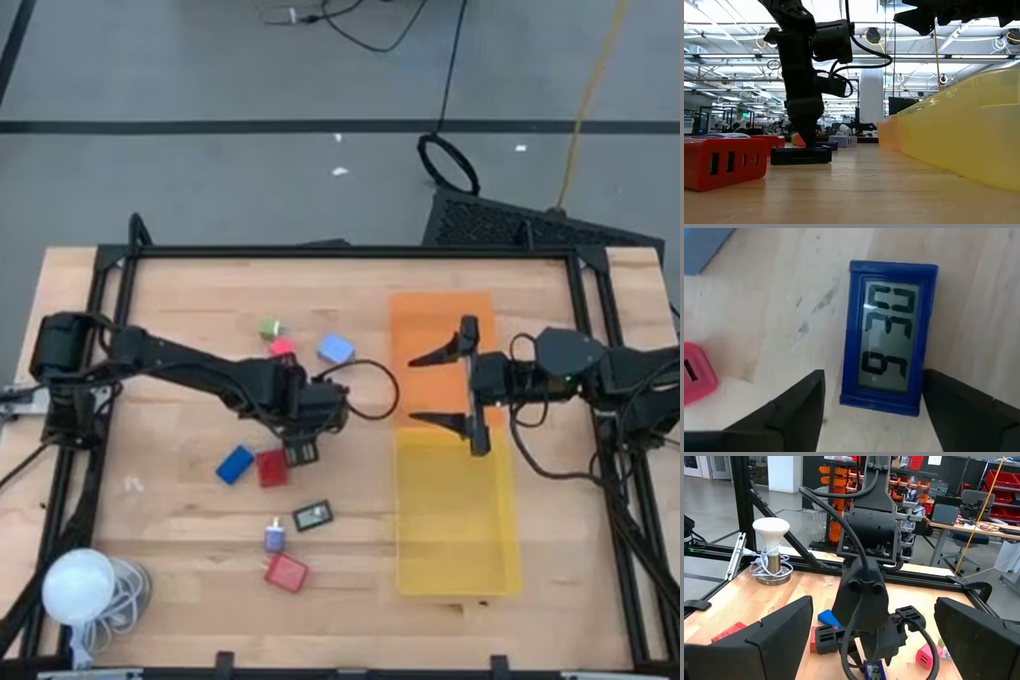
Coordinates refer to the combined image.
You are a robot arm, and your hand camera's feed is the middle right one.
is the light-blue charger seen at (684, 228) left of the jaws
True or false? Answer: True
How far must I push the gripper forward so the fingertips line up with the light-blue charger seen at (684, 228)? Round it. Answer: 2 centimeters
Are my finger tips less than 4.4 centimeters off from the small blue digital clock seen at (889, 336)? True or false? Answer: True
